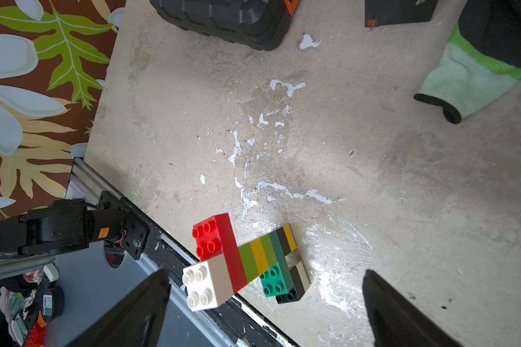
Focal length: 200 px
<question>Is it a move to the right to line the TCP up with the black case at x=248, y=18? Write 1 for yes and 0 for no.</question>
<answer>0</answer>
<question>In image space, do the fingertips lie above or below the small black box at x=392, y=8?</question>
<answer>below</answer>
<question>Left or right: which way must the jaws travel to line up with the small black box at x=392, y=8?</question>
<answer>right</answer>
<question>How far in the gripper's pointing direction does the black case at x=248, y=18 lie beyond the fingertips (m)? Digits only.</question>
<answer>0.253</answer>
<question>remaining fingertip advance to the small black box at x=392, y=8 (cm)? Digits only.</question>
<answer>21.5</answer>
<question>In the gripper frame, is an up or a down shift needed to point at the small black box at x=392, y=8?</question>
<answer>up</answer>
